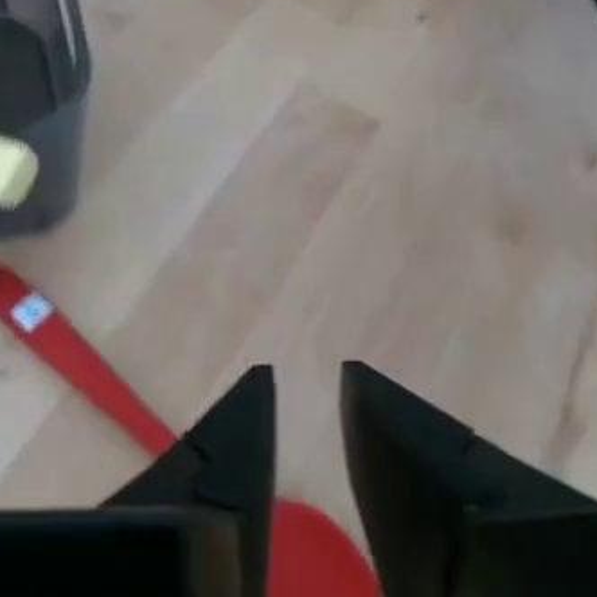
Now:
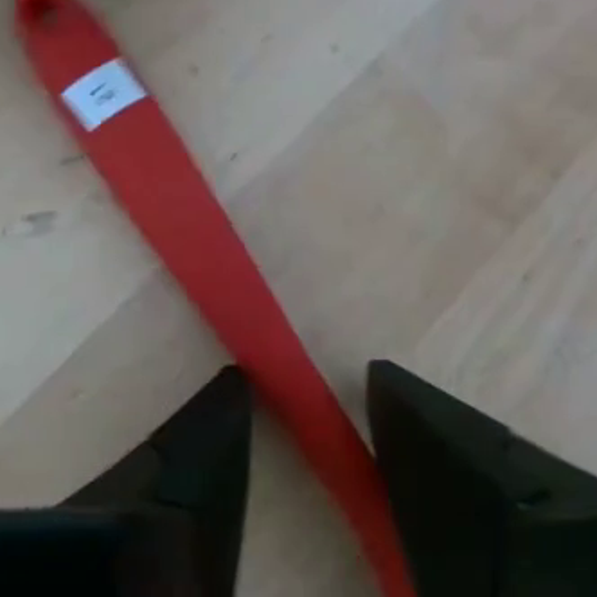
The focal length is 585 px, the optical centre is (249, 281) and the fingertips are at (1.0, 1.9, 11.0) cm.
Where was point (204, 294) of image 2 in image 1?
[93, 394]
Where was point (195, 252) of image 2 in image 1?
[85, 375]
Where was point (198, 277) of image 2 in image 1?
[92, 386]
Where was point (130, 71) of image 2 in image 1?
[41, 296]
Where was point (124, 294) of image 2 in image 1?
[53, 402]
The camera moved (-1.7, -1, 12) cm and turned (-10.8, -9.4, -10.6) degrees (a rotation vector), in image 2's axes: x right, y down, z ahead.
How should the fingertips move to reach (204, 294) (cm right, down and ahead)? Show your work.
Same point in image 1: (93, 394)
Lens distortion: small
Without the rotation = (93, 394) rotated by (10.8, 9.4, 10.6) degrees = (186, 261)
Disparity in y = 261 - 294 = -33 px
Pixels from centre = 261 - 281 = -20 px
Depth = (focal length × move down - pixels from centre × move ahead) / disparity = (585 × (-1) - (-20) × 12) / (-33) = (-585 - (-240)) / (-33) = -345 / (-33) = 10.5 cm
Right of the camera = (x - centre x) × depth / focal length = (204 - 249) × 10.5 / 585 = -0.8 cm
Down from the camera = (y - centre y) × depth / focal length = (294 - 281) × 10.5 / 585 = 0.2 cm
From the fingertips = (right, down, depth) - fingertips = (-0.8, 0.2, 10.5) - (1.0, 1.9, 11.0) = (-1.8, -1.7, -0.5) cm
Would the fingertips close on that exact spot? maybe
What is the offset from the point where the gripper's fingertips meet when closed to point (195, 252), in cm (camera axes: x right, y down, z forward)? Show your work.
Same point in image 1: (85, 375)
Lens distortion: small, but the point shifts too little to triangulate reliably
Depth ≈ 10.2 cm
Right of the camera = (x - centre x) × depth / focal length = (195 - 249) × 10.2 / 585 = -0.9 cm
Down from the camera = (y - centre y) × depth / focal length = (252 - 281) × 10.2 / 585 = -0.5 cm
From the fingertips = (right, down, depth) - fingertips = (-0.9, -0.5, 10.2) - (1.0, 1.9, 11.0) = (-1.9, -2.4, -0.8) cm
Would the fingertips close on that exact spot? no
